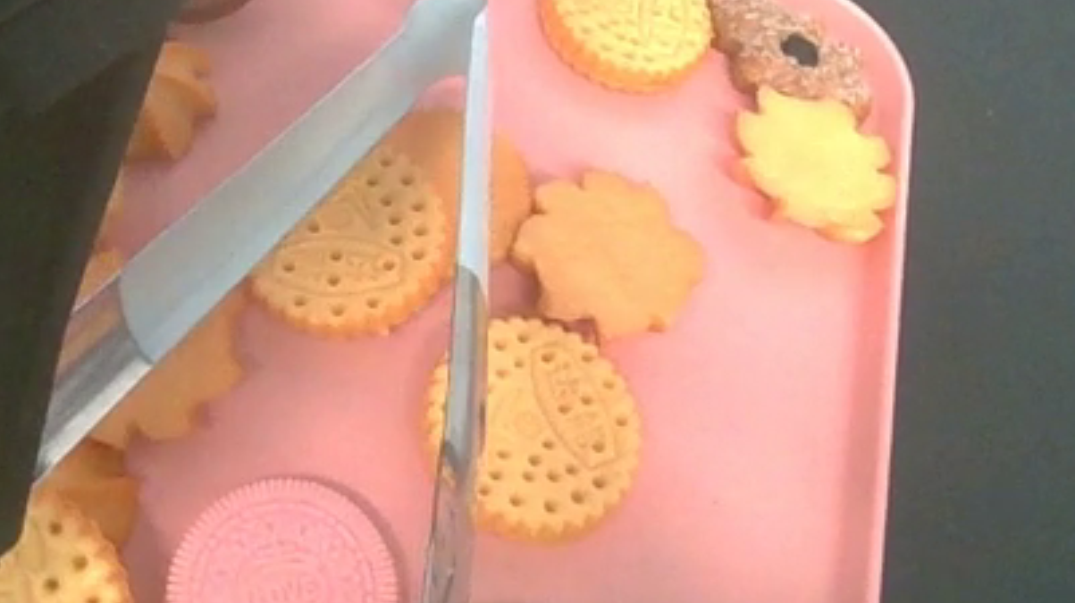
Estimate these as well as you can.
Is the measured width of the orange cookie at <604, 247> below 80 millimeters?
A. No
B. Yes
B
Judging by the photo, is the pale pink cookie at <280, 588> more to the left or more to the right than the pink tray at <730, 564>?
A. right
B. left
B
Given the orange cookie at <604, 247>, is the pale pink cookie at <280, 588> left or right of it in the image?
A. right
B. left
B
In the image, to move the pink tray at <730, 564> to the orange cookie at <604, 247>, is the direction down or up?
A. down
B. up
B
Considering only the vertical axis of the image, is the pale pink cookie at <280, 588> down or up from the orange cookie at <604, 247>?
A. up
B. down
B
